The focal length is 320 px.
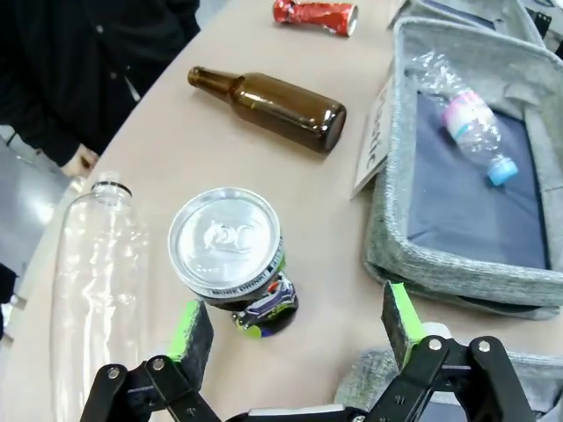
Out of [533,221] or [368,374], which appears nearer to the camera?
[368,374]

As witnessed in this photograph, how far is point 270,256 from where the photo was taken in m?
0.143

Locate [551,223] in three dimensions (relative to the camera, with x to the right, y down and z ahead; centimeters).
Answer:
(28.3, 0.8, 24.9)

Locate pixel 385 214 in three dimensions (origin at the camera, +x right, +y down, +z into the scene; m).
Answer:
(0.066, 0.000, 0.195)

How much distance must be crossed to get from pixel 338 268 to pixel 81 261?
0.212 m

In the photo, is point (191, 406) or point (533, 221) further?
point (533, 221)

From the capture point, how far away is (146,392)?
3.34 inches

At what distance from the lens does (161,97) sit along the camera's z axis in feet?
1.262

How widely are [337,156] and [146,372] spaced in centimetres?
27.7

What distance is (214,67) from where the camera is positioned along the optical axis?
40.5 cm

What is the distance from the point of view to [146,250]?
0.281 m

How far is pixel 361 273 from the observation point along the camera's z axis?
0.264m

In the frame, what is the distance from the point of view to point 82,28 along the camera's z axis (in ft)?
1.196

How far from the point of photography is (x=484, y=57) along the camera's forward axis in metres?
0.299

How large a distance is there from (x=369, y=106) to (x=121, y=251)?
0.308 metres

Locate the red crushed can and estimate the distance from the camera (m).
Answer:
[314,15], 0.409 m

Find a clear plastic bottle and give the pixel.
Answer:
(92, 264)

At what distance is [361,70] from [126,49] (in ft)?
1.203

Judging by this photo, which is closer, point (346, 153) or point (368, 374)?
point (368, 374)
